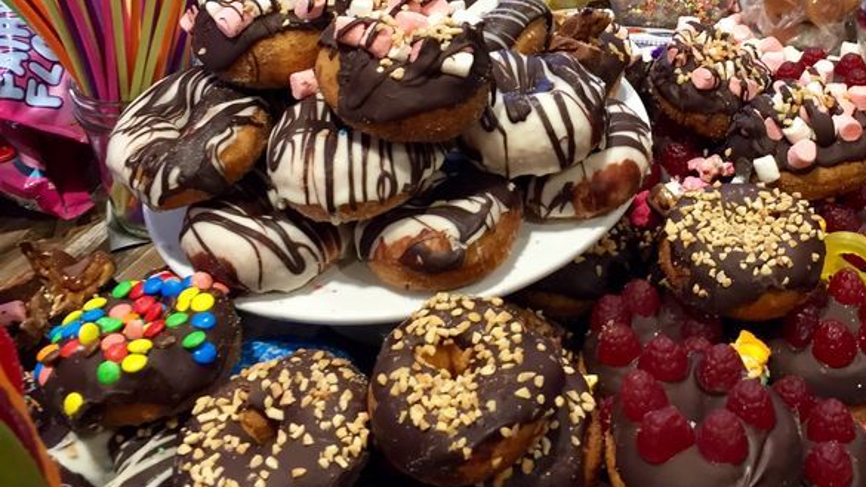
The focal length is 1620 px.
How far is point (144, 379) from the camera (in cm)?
74.9
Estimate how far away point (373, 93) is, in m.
0.77
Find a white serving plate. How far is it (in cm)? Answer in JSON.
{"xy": [384, 302], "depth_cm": 79.5}
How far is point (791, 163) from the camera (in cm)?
88.1
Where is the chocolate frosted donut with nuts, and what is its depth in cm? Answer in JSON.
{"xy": [273, 452], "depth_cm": 72.1}
